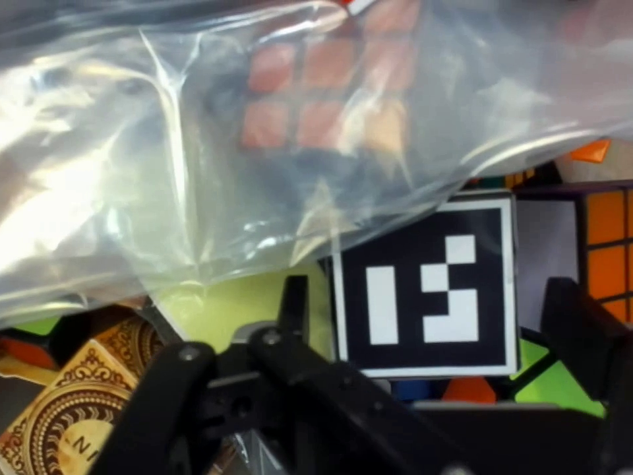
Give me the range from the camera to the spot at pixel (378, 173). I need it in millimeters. About 138 mm
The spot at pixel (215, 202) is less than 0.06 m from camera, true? No
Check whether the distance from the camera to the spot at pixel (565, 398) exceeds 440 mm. No
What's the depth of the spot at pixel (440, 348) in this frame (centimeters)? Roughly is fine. About 15 cm
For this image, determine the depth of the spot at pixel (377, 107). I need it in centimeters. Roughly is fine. About 14 cm
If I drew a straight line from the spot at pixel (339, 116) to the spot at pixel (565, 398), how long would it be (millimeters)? About 144 mm
